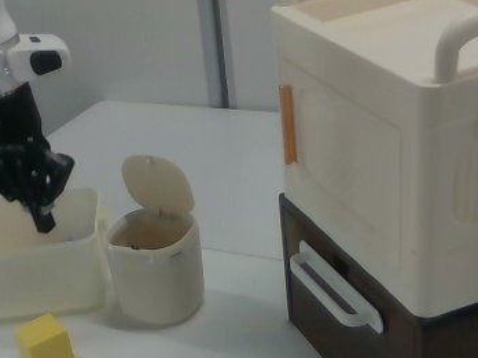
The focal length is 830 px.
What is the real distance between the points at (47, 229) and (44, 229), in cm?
0.5
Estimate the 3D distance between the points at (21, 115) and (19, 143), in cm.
3.7
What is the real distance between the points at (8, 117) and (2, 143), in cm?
3.0
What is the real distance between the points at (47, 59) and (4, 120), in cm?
7.7
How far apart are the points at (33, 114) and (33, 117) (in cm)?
0.3
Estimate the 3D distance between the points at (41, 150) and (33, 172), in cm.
3.2
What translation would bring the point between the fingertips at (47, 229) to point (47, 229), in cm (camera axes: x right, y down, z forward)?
0.2, 0.1, -1.0
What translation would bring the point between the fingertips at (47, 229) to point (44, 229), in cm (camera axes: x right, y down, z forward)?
-0.1, 0.1, -1.4
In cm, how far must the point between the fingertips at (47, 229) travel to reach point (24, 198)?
5.2
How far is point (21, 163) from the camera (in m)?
0.912
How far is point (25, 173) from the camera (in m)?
0.922
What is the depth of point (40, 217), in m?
0.965
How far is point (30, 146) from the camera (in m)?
0.902
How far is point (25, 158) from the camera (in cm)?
91.3
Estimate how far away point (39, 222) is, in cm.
97.1
